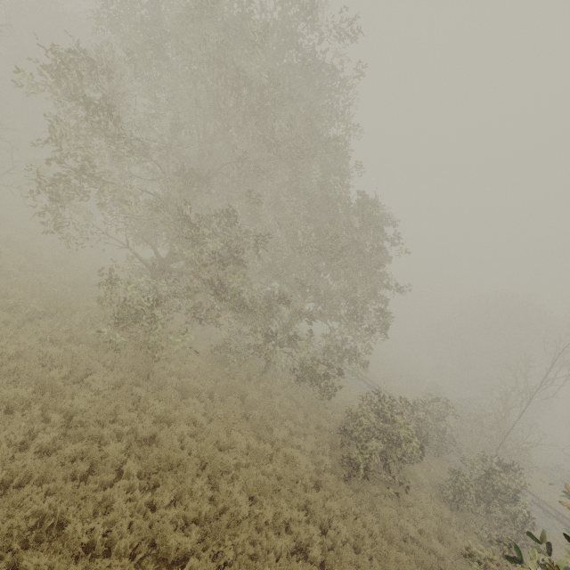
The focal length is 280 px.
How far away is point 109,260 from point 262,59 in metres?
18.5

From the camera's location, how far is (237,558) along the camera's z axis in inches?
259

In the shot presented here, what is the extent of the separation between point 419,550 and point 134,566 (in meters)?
9.14

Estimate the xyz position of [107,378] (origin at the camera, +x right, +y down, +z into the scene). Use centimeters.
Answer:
(-610, 319, 978)

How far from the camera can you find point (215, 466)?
8.70m

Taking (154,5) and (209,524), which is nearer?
(209,524)

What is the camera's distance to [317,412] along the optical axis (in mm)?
15242

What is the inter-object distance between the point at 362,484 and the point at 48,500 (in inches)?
411

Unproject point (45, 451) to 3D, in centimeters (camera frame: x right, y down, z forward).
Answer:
(-588, 408, 700)

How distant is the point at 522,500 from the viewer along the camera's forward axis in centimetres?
1245

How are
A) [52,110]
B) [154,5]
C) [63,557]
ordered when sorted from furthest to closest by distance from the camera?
[52,110]
[154,5]
[63,557]

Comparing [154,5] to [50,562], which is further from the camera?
[154,5]

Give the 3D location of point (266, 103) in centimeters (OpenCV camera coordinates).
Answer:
(-65, -648, 1019)

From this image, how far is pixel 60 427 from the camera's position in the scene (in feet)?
25.0

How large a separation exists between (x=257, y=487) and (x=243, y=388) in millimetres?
4978

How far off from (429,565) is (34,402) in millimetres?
12637

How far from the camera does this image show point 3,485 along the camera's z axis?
234 inches

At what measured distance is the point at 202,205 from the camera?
1434 cm

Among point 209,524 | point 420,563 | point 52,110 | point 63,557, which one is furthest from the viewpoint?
point 52,110

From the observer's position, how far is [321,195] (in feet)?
45.7

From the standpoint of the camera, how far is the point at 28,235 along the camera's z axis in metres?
17.5

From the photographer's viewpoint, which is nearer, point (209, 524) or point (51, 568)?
point (51, 568)
